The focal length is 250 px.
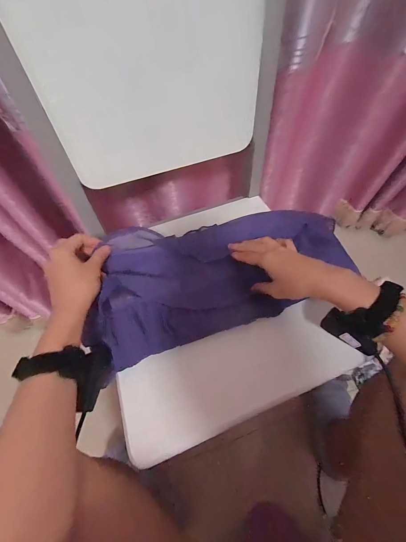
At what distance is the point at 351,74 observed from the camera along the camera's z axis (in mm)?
535

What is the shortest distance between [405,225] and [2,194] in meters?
1.30

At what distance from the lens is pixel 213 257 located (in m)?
0.44

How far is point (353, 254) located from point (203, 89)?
37.70 inches

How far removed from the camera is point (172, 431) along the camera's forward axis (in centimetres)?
34.6

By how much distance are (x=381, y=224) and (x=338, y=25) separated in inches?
29.73

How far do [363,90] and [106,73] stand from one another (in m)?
0.54

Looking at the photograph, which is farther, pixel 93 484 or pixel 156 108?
pixel 156 108

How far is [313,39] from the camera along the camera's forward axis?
447 mm

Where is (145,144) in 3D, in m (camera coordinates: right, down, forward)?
(-0.097, -0.214, 0.429)

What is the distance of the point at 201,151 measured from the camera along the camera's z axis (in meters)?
0.48

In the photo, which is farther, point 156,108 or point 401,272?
point 401,272

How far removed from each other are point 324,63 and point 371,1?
0.10m

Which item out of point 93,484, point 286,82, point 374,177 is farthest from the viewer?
point 374,177

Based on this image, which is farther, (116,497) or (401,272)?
(401,272)

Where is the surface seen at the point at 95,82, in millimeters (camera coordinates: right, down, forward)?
(-145, -254, 340)

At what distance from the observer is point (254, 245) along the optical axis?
0.41m

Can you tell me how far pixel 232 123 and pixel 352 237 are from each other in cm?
83.8

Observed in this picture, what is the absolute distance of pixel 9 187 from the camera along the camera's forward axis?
1.375ft

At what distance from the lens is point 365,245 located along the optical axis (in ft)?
3.48

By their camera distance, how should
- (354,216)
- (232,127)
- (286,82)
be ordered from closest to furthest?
(232,127), (286,82), (354,216)

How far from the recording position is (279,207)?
0.83 m

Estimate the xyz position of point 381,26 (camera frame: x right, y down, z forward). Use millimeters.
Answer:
(335, -460, 475)
